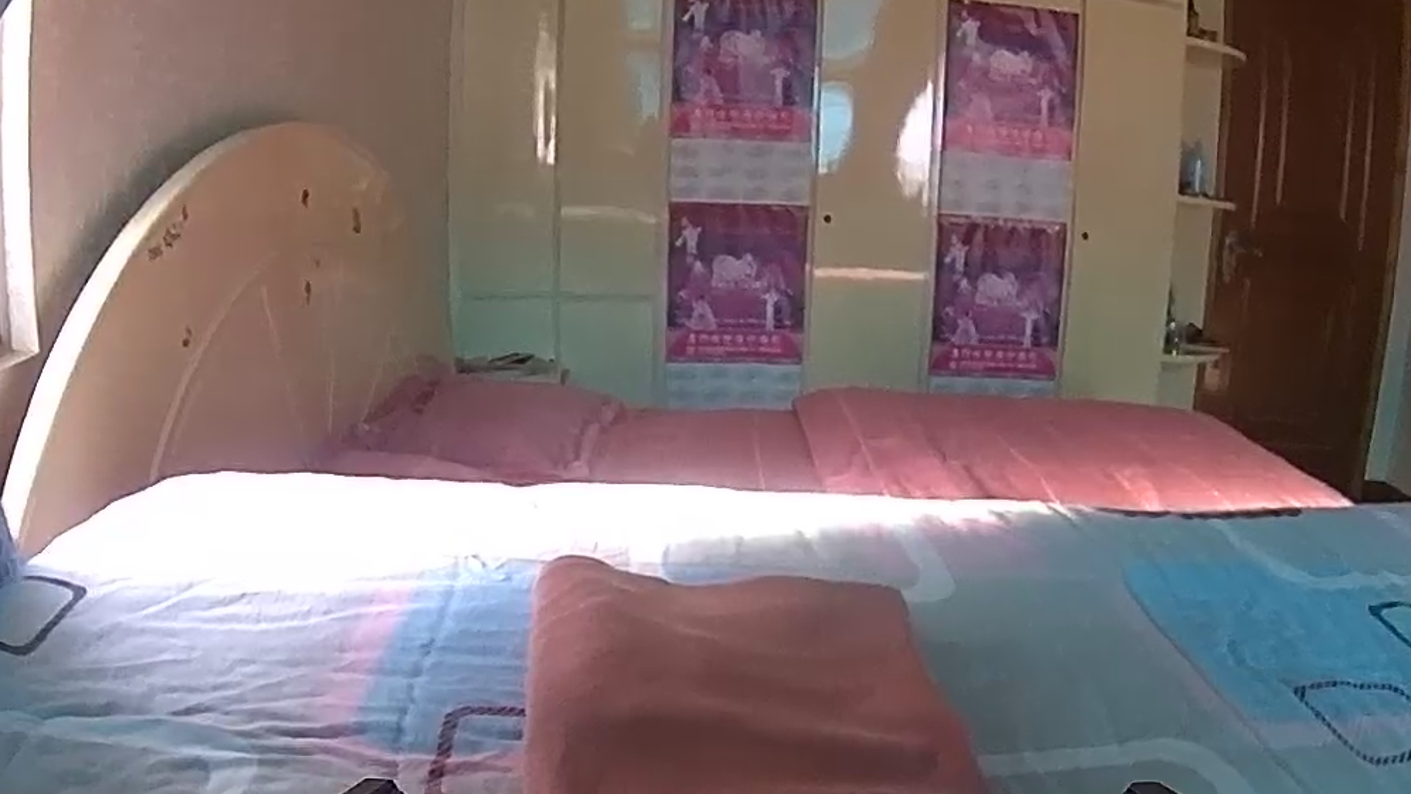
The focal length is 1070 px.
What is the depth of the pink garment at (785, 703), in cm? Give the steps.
Physical size ≈ 25.6 cm
Opposite edges: (525, 709), (947, 700)
Size in pixels = √((947 - 525)² + (709 - 700)²) = 422 px
Distance = focal length × physical size / size in pixels = 1070 × 25.6 / 422 = 64.9 cm
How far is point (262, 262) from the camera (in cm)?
146.2
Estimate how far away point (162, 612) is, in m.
0.705
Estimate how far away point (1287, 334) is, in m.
3.525
